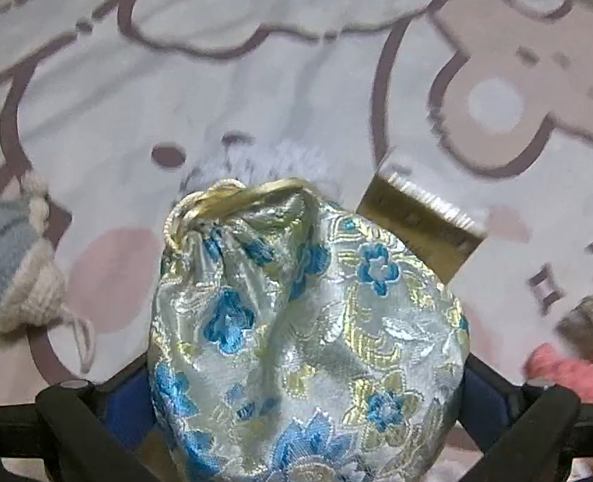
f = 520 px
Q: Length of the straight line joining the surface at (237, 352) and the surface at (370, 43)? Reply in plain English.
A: The surface at (370, 43) lies at a distance from the surface at (237, 352) of about 33 centimetres.
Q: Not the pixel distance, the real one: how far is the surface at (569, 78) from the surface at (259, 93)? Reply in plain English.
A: A string stretched from the surface at (569, 78) to the surface at (259, 93) would measure 30 centimetres.
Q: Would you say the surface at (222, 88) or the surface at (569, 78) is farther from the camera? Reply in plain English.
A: Of the pair the surface at (222, 88) and the surface at (569, 78), the one farther out is the surface at (569, 78).
